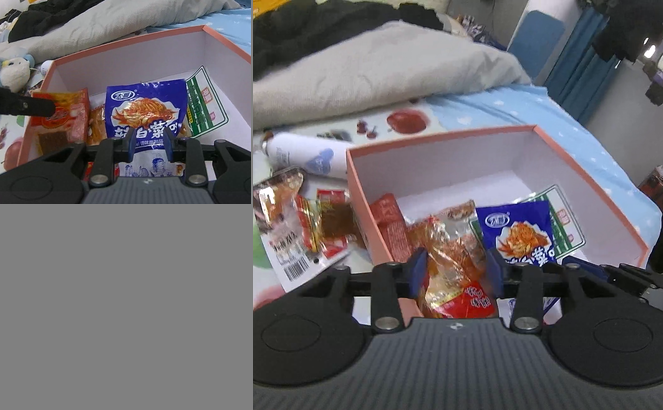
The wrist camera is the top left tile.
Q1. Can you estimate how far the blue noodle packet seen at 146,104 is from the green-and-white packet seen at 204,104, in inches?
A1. 3.2 in

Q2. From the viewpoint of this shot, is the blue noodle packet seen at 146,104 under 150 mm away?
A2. No

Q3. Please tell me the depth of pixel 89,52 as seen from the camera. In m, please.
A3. 0.322 m

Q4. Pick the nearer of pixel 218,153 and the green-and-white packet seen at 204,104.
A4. Pixel 218,153

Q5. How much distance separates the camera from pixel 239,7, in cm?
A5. 61.3 cm

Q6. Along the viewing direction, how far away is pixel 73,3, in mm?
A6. 693 mm

